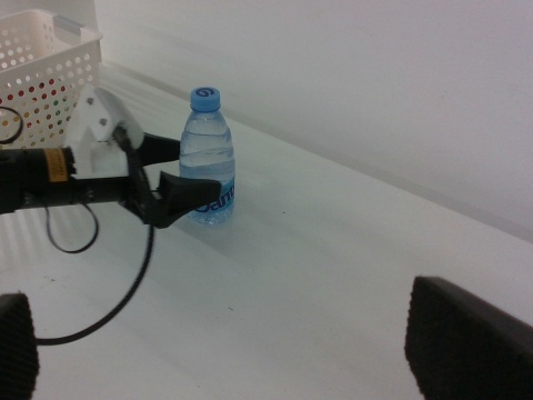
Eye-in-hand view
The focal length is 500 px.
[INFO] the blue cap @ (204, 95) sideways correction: left by 0.2 inches
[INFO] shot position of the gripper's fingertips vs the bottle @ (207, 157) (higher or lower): lower
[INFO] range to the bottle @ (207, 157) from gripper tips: 17.2 inches
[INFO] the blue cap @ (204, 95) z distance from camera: 20.6 inches
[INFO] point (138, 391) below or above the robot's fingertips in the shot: below
